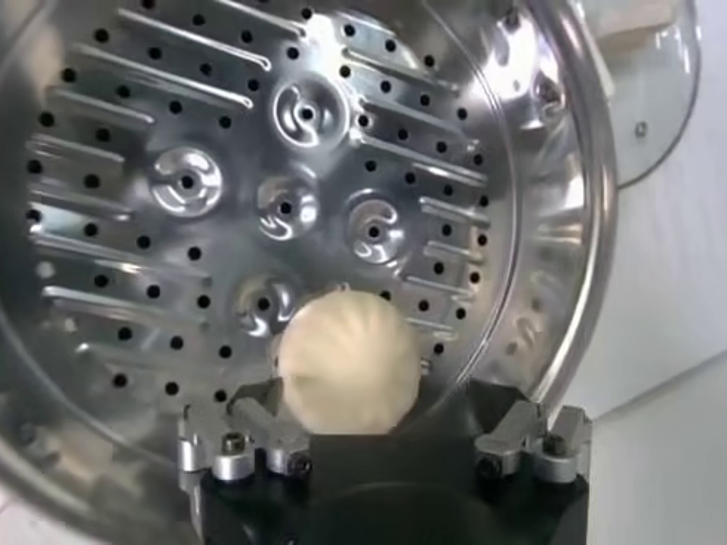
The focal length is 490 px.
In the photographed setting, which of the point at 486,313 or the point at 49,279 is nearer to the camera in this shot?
the point at 49,279

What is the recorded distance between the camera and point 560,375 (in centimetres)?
22.3

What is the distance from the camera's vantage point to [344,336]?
0.816 ft

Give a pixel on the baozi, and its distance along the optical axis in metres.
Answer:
(348, 363), 0.246 metres

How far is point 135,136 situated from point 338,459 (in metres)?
0.182

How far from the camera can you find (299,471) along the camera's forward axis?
0.145 meters

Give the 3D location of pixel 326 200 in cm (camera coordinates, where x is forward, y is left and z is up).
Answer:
(26.2, 2.0, 3.9)

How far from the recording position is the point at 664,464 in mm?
408

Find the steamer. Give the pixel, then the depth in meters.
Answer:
[98,222], 0.232 meters

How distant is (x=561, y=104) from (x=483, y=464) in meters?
0.184

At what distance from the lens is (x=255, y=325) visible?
0.255m

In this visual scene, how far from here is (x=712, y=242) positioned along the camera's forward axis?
54.3 cm

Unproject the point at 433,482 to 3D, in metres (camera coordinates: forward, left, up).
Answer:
(0.142, -0.020, -0.061)

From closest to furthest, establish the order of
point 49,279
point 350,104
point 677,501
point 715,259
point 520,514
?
1. point 520,514
2. point 49,279
3. point 350,104
4. point 677,501
5. point 715,259

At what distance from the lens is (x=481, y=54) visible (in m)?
0.274

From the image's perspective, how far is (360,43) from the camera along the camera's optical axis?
26.7cm

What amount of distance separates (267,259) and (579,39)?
0.183 m

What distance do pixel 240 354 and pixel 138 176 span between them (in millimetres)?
103

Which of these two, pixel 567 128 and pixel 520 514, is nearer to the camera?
pixel 520 514
